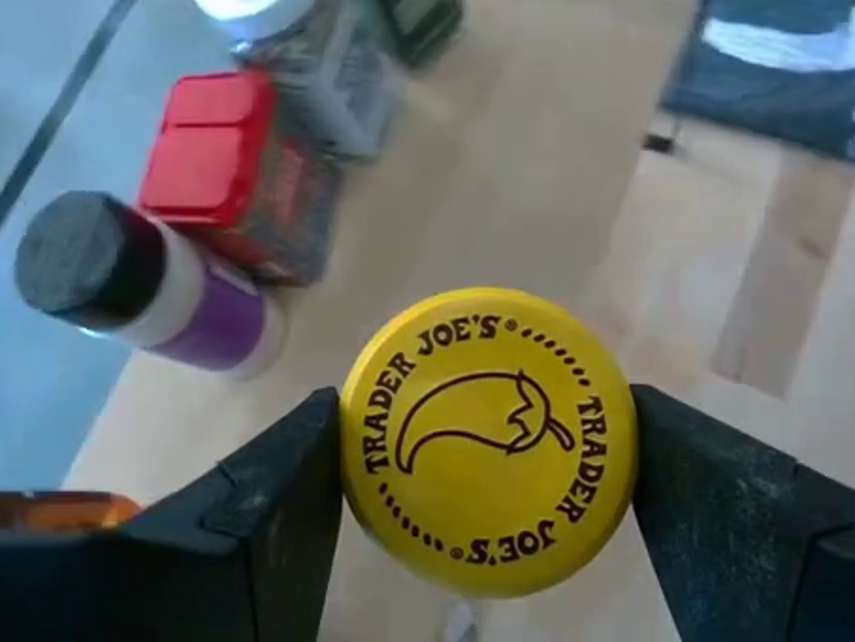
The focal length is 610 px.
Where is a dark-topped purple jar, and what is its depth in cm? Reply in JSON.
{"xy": [140, 287], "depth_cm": 19.9}
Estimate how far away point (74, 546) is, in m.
0.038
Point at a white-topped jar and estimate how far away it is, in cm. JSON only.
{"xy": [274, 17], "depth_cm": 21.5}
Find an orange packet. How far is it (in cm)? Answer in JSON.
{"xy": [49, 511], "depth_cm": 19.1}
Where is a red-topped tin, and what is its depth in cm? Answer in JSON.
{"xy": [219, 149], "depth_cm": 22.8}
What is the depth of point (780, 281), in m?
0.380
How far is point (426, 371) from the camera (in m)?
0.099
